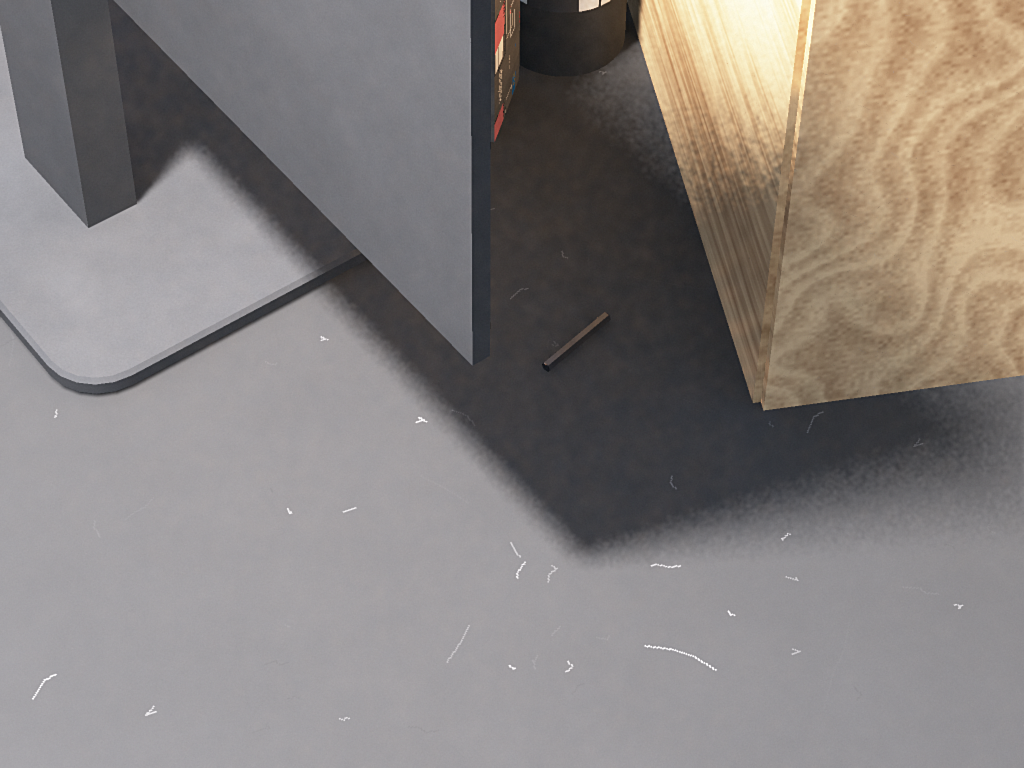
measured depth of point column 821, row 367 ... 109 cm
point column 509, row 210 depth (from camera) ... 118 cm
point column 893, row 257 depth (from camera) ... 104 cm
